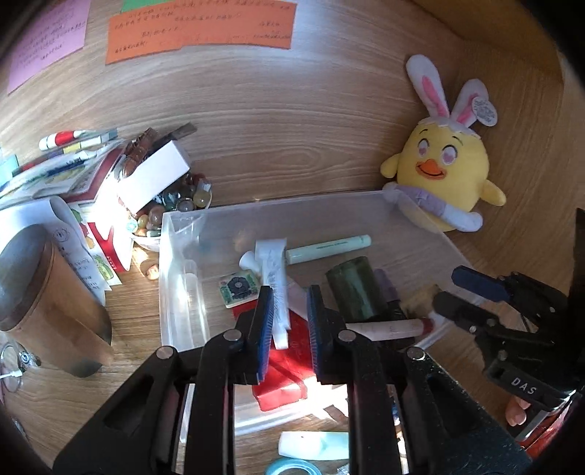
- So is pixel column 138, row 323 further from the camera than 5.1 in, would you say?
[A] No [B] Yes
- [B]
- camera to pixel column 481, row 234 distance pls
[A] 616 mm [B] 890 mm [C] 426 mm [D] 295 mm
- [D]
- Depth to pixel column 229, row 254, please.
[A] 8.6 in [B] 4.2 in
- [A]
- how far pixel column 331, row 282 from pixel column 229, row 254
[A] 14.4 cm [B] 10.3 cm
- [B]
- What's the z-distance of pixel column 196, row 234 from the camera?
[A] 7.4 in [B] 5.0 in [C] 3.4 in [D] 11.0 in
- [A]
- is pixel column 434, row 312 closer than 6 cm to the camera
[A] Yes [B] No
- [B]
